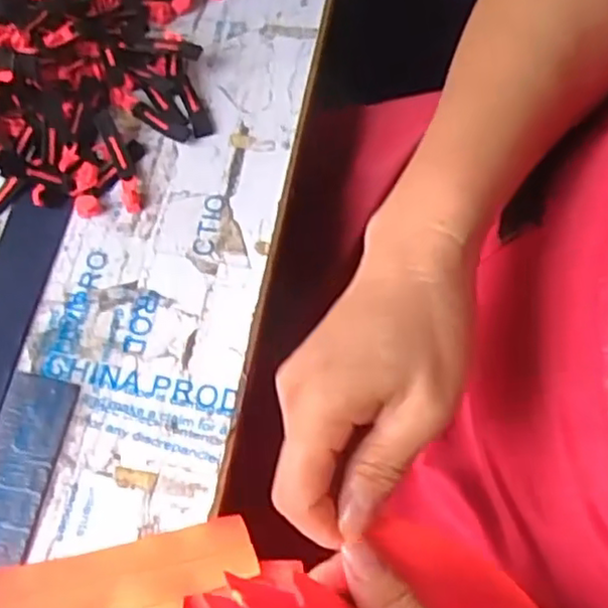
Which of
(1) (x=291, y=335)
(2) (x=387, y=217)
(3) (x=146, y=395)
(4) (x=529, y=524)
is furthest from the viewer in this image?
(1) (x=291, y=335)

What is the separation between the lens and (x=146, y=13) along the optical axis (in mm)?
465

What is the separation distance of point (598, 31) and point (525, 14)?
0.038m

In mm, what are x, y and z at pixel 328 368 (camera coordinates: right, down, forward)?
(9, 25, 264)

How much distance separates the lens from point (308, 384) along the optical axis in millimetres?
265

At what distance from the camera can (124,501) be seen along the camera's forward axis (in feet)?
1.134

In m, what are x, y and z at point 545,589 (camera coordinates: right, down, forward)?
(0.113, 0.135, 0.332)

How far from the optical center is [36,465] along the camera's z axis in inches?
13.72

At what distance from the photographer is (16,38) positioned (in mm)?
427

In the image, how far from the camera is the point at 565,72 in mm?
338

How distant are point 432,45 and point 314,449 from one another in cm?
80.3

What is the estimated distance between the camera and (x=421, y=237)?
28.5 cm

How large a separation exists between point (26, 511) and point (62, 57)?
295 millimetres

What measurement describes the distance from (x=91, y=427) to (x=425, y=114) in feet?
1.029

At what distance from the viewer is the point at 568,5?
0.328 metres

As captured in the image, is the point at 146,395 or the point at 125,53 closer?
the point at 146,395

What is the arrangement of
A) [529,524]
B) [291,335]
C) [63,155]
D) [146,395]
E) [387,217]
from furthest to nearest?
[291,335] > [63,155] > [146,395] > [529,524] > [387,217]

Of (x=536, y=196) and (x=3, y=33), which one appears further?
(x=3, y=33)

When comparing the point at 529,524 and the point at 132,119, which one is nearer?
the point at 529,524

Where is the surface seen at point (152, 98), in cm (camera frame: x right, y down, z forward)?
(-10.1, -13.6, 44.6)

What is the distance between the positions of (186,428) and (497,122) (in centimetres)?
21.4

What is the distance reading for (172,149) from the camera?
432mm

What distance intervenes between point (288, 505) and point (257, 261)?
0.576ft
